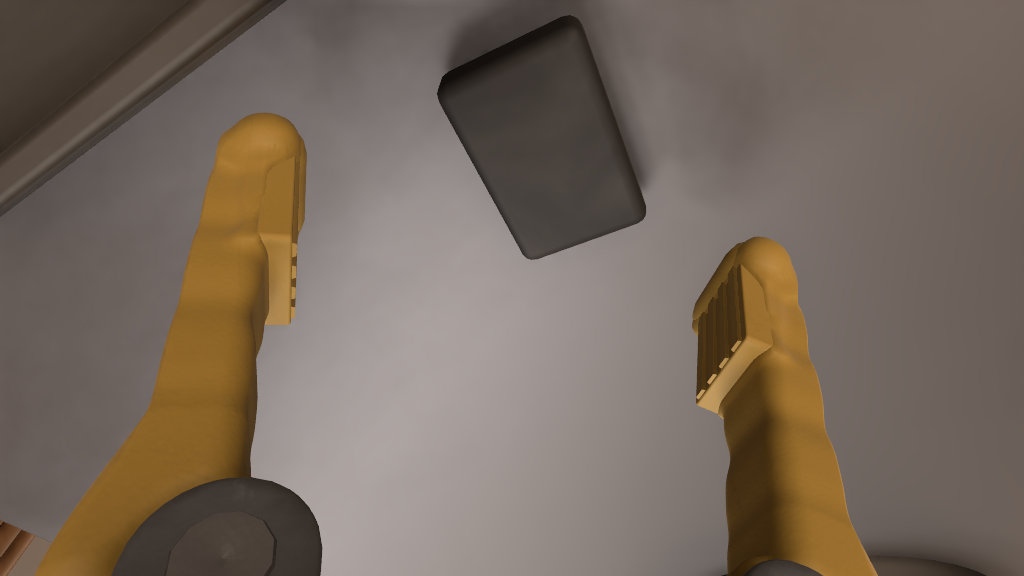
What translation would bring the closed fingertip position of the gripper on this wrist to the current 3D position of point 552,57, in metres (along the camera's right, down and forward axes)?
(0.008, -0.040, -0.005)

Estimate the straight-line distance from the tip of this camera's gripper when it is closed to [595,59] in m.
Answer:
0.05

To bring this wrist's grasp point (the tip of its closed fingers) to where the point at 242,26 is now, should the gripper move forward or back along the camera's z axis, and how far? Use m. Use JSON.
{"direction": "back", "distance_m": 0.035}

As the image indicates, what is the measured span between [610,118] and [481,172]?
0.122ft

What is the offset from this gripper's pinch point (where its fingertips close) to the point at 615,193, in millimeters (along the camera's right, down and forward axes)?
(27, -11, 17)

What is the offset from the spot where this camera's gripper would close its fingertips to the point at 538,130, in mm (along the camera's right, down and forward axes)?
(5, -26, 6)

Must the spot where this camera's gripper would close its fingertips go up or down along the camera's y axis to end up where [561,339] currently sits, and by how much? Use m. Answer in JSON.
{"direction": "down", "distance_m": 0.035}

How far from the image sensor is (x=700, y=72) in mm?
146

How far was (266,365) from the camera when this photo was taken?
223 mm

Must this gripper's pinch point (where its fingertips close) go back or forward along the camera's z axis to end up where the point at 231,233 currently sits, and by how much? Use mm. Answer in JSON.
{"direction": "back", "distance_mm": 44}

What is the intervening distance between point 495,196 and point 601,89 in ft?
0.13

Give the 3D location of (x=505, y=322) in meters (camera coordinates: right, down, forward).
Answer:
(-0.002, 0.013, 0.205)

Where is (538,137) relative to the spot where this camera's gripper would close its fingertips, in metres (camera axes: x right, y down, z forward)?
(0.005, -0.024, 0.007)

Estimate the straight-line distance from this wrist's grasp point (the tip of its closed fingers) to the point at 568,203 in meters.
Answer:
0.03

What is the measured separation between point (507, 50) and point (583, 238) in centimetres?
5.7

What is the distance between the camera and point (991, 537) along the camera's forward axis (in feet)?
0.98

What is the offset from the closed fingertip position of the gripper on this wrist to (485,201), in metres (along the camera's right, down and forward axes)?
(-0.010, -0.012, 0.037)

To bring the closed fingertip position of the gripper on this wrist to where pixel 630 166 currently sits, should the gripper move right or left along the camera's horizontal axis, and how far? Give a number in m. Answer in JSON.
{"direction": "right", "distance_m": 0.031}

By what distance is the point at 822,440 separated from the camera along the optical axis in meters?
0.09

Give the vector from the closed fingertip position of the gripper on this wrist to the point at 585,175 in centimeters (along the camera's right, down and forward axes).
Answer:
(1.8, -1.6, 1.4)
